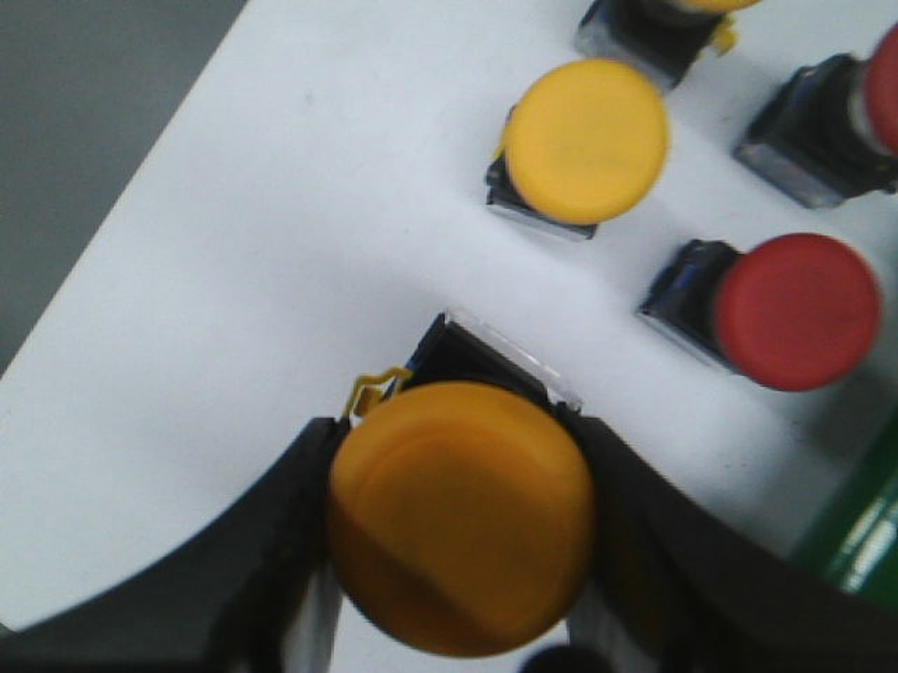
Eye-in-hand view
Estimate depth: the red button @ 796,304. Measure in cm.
It's roughly 16.3 cm from the lens.
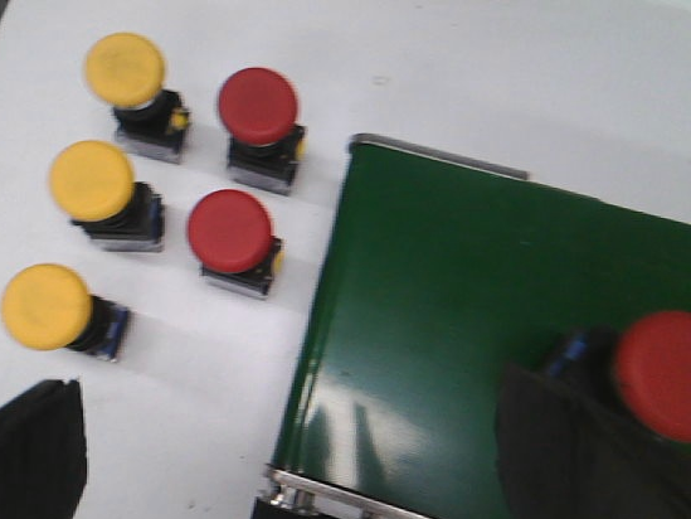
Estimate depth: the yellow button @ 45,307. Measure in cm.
It's roughly 26.2 cm from the lens.
